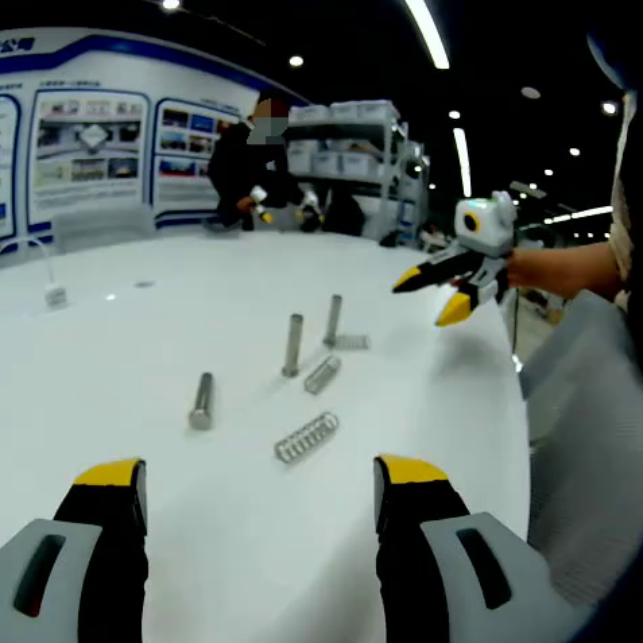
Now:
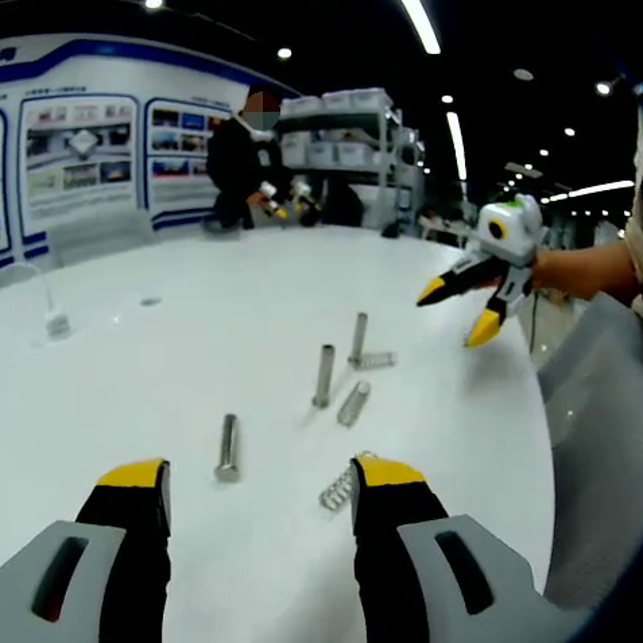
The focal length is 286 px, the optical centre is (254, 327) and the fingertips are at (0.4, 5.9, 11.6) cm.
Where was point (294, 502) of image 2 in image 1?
[257, 453]
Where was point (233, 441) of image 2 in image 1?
[207, 392]
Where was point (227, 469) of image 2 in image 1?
[200, 415]
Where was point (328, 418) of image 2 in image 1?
[295, 385]
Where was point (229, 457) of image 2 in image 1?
[203, 404]
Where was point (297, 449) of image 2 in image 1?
[262, 407]
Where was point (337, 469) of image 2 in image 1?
[295, 425]
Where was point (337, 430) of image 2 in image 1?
[303, 396]
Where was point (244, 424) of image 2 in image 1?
[219, 381]
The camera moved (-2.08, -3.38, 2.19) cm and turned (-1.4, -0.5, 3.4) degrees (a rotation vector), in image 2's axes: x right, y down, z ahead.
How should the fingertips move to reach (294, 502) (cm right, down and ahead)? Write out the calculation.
In image 1: (257, 453)
Lens distortion: too large to triangulate
Depth by eye ~ 15.8 cm
Right of the camera ~ 2.6 cm
Down from the camera ~ 11.2 cm
From the fingertips = (right, down, depth) - fingertips = (2.6, 11.2, 15.8) - (0.4, 5.9, 11.6) = (2.2, 5.3, 4.2) cm
Between the fingers? no
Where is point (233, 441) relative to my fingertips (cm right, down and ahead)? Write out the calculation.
In image 1: (207, 392)
Lens distortion: small
Corrected for the turn = (207, 392) rotated by (1.4, 0.5, -3.4) degrees = (214, 387)
Parallax in y = 387 - 441 = -54 px
Pixels from centre = 387 - 327 = 60 px
Depth = (focal length * move down - pixels from centre * move ahead) / parallax = (286 * (-3.38) - 60 * 2.19) / (-54) = (-966.68 - 131.4) / (-54) = -1098.08 / (-54) = 20.3 cm
Right of the camera ~ -1.5 cm
Down from the camera ~ 8.6 cm
From the fingertips = (right, down, depth) - fingertips = (-1.5, 8.6, 20.3) - (0.4, 5.9, 11.6) = (-1.9, 2.7, 8.7) cm
Between the fingers? no
